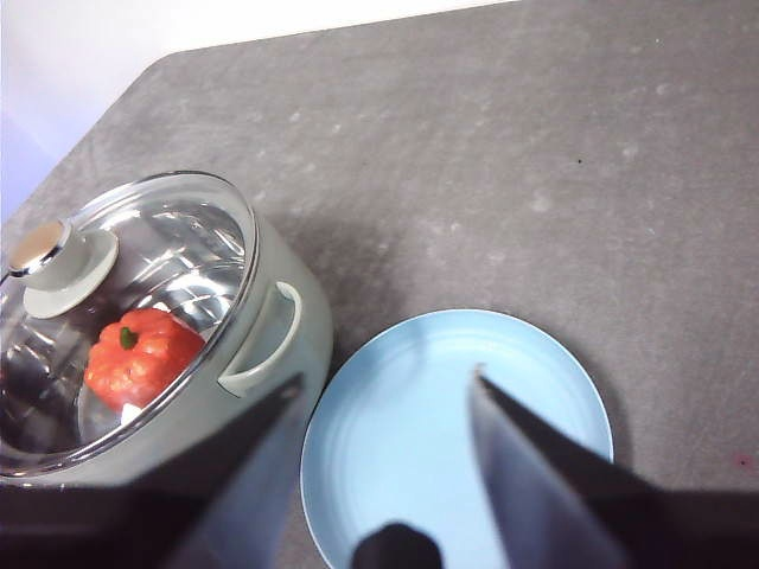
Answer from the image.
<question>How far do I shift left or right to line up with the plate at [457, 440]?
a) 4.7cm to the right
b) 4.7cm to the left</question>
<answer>a</answer>
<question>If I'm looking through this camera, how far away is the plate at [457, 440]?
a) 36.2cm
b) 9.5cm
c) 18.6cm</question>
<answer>a</answer>
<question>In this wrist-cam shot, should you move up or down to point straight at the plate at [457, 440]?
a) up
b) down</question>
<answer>b</answer>
